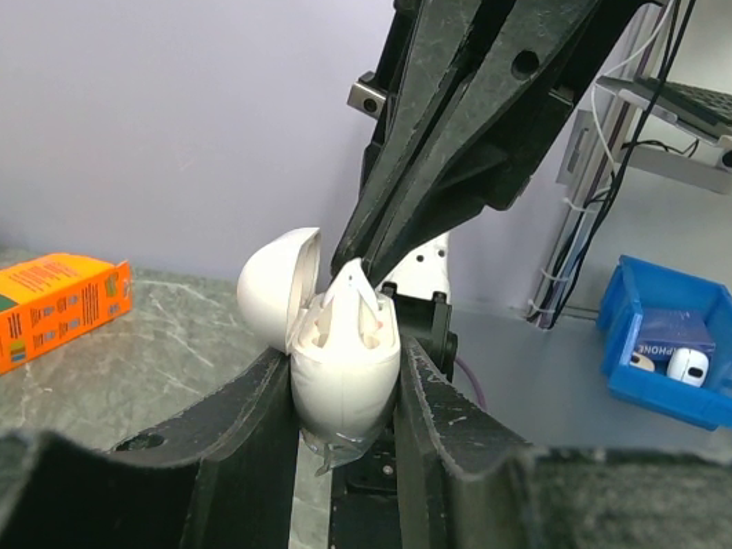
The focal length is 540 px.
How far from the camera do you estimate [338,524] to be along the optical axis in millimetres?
441

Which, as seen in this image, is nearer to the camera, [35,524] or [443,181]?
[35,524]

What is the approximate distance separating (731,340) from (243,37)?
728mm

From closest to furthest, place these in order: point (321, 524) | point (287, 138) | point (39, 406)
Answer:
point (321, 524)
point (39, 406)
point (287, 138)

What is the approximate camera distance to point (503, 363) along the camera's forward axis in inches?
27.31

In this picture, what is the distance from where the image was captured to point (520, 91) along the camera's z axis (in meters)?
0.154

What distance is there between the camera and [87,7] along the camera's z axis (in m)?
0.647

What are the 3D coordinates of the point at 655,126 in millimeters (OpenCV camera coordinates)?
(382, -195, 703)

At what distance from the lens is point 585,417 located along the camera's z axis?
24.60 inches

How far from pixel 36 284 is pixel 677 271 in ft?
2.822

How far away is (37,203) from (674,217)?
3.004 feet

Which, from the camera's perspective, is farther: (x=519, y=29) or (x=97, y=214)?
(x=97, y=214)

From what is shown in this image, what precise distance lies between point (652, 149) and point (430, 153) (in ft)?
2.101

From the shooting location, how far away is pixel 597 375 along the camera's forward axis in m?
0.708

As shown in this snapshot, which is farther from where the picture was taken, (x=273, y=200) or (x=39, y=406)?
(x=273, y=200)

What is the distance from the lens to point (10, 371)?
1.737 feet

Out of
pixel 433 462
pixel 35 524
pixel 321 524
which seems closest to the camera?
pixel 35 524

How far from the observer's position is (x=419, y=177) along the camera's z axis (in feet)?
0.505

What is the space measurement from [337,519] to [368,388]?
0.384m

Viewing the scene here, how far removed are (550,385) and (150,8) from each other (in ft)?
2.196

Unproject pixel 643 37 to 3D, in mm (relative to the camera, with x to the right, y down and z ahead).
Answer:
(331, -283, 637)

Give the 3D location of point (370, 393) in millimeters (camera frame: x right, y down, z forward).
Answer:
(1, 24, 109)

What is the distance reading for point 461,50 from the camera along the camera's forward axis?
0.158 m
